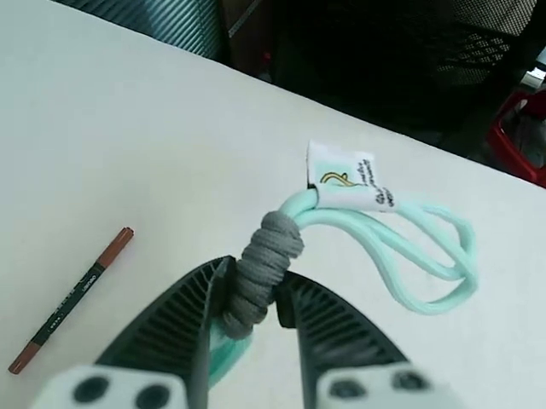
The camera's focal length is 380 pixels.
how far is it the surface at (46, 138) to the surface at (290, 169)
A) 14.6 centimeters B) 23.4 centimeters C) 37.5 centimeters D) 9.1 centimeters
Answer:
B
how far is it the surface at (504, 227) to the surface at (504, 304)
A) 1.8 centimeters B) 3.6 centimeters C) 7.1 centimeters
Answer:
C
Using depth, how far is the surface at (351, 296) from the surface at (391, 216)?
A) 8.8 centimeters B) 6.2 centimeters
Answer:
A
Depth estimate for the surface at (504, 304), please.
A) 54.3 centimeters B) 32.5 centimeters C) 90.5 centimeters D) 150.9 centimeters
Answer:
B
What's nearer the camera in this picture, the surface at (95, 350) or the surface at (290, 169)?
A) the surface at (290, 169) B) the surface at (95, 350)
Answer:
B
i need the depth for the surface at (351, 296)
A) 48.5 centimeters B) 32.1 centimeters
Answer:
B
